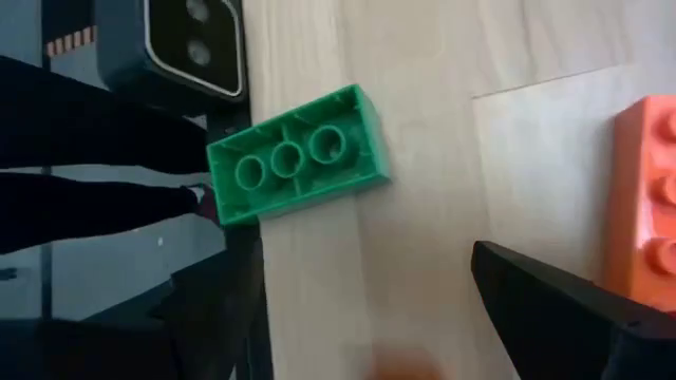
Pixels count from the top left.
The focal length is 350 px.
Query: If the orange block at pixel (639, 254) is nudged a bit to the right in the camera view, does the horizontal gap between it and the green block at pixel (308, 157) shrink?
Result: No
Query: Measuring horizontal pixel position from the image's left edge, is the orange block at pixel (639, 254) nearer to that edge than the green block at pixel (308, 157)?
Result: No
